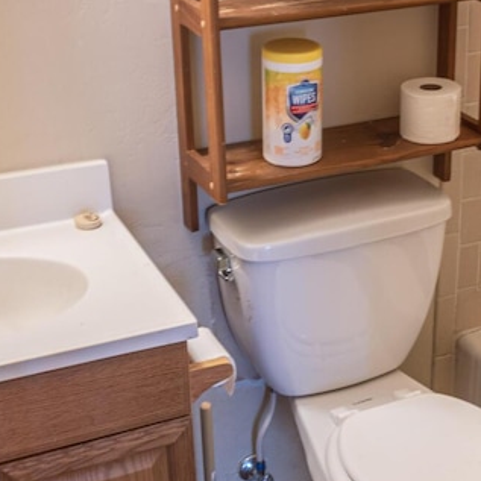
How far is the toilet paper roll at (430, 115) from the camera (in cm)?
214.6
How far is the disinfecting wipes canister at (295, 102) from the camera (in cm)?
199.7
